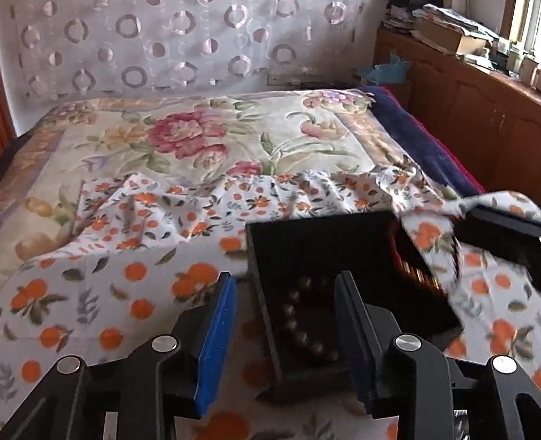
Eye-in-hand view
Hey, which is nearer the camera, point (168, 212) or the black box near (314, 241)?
The black box near (314, 241)
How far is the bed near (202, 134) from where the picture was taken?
1029mm
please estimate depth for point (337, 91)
1357mm
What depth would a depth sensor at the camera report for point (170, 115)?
1128mm
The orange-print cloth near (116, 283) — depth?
272mm
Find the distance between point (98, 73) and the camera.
1667mm
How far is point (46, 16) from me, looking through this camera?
1310mm
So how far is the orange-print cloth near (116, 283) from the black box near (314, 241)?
181mm
